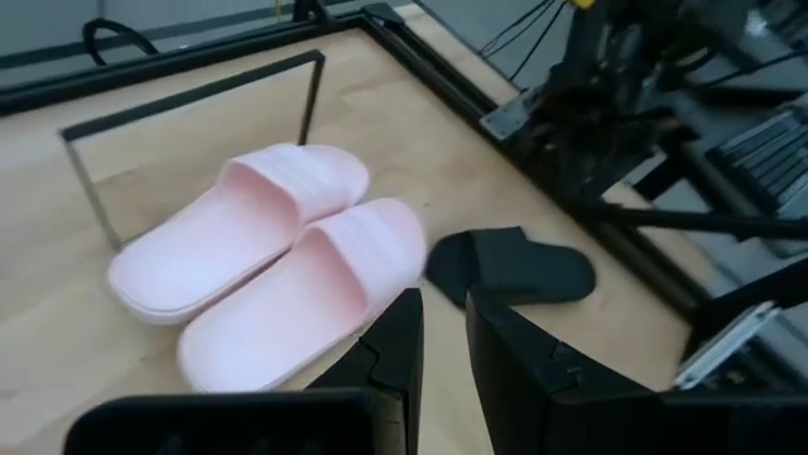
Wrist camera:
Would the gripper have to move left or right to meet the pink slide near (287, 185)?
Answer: Left.
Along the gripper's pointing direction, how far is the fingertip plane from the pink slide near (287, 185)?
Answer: 25cm.
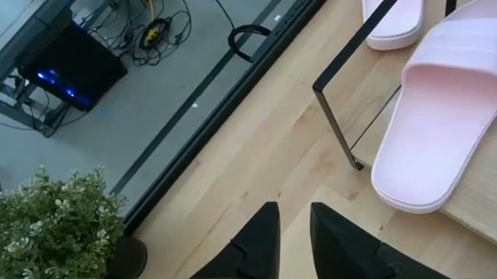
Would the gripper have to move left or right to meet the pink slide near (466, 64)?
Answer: Right.
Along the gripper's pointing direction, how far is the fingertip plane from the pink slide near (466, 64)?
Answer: 20cm.
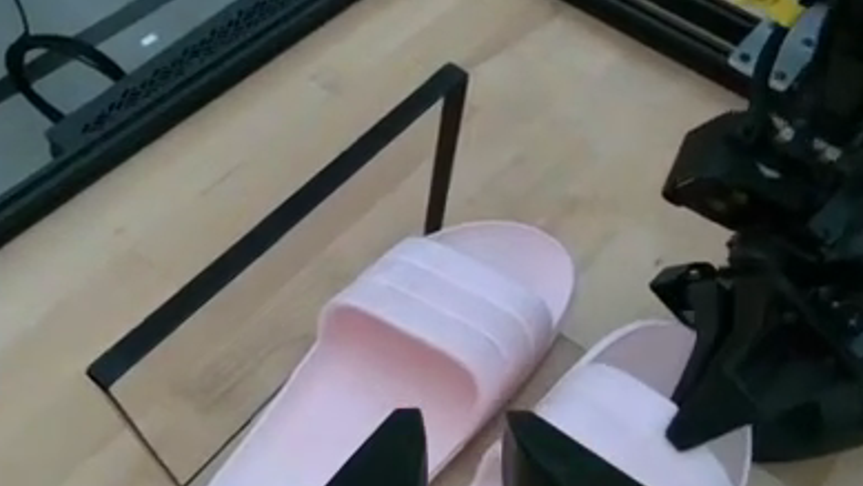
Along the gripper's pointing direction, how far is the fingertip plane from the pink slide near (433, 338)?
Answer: 21cm.
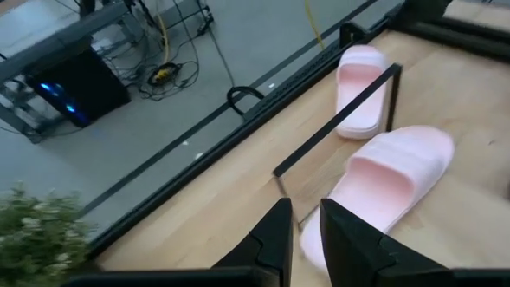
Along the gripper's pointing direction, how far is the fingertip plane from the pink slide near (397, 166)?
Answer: 21cm.
